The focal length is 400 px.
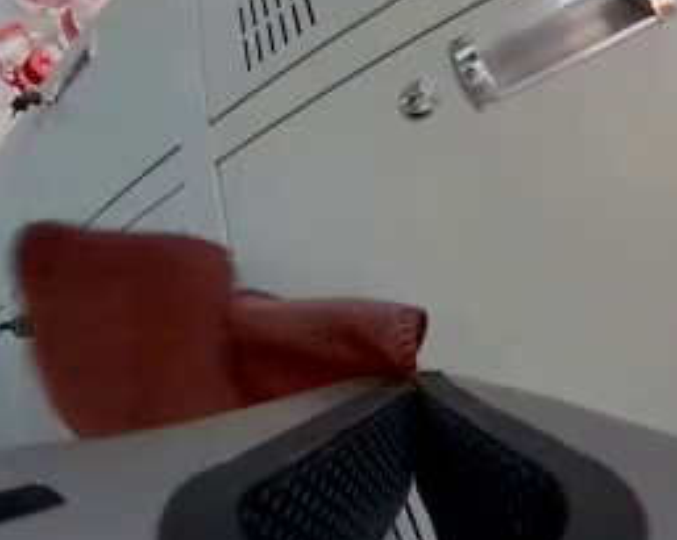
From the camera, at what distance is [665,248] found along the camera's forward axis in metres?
0.122

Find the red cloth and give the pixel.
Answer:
[185,325]

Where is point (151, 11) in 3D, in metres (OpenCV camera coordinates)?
(-0.199, -0.243, 0.335)

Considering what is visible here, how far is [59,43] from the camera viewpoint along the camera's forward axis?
1.000 meters

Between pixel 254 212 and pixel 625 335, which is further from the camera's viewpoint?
pixel 254 212

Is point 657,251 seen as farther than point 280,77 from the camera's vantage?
No

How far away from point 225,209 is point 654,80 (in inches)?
9.63

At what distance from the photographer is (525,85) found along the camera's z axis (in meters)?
0.150

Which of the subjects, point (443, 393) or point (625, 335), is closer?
point (443, 393)

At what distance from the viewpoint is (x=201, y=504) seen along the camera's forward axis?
0.216ft

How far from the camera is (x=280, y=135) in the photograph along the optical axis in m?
0.227

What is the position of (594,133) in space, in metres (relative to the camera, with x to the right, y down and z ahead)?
(0.105, -0.054, 0.135)

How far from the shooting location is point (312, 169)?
21.3 centimetres

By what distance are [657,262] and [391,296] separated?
0.116 meters

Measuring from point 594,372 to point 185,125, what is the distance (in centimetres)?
29.6

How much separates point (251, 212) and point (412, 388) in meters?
0.160

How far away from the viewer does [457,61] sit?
0.167m

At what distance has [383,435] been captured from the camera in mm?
104
